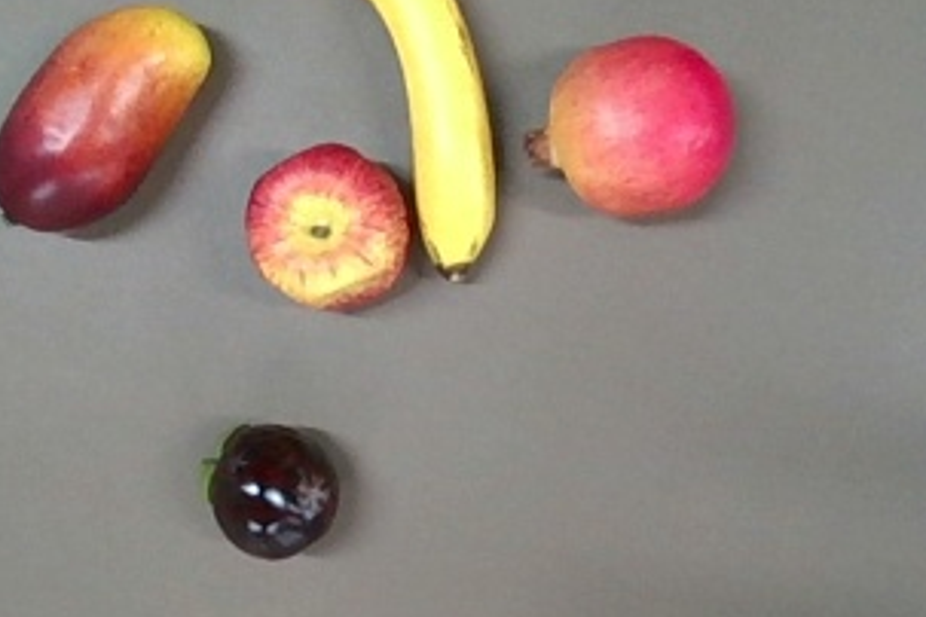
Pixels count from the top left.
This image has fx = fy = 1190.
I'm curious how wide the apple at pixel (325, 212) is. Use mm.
71
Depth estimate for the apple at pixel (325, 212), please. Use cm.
50.2
